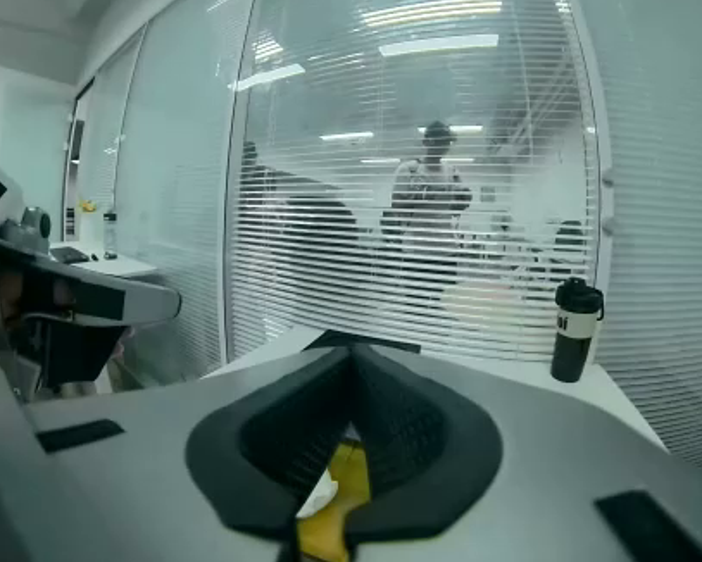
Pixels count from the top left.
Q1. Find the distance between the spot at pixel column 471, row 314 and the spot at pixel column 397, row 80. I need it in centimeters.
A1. Roughly 61.9 cm

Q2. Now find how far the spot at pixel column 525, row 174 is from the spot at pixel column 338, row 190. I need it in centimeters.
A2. Roughly 46.3 cm

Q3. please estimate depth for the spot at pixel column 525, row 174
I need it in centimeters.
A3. Roughly 48.0 cm

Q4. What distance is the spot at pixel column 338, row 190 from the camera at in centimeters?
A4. Roughly 65.8 cm

